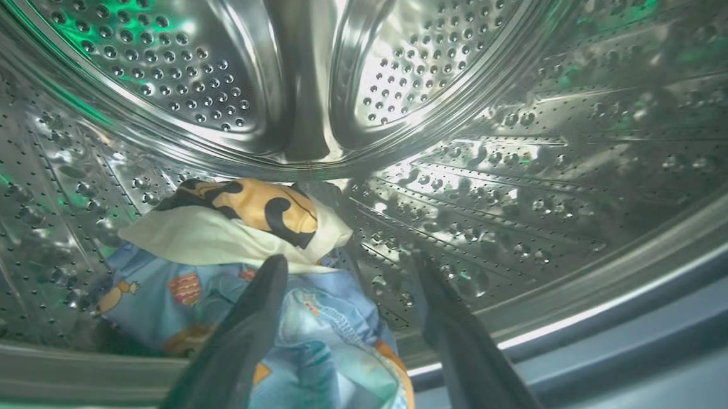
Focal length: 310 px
Looking at this photo, what's the depth of the steel drum at (176, 63) in mm?
266

How far is it from the point at (488, 354) over to the steel drum at (176, 63) in mm?
321

The point at (488, 354) closer than 30 millimetres to the lens?
no

Depth to the point at (428, 209), please. [mm]
311

Find the distance between the point at (243, 101) and the camera. [mm]
300

I'd like the distance from the camera to the point at (526, 19). [mm]
283

Is the point at (449, 80) further away from the camera than the point at (44, 4)?
yes

More than 59 millimetres between the camera and the point at (607, 382)?
yes

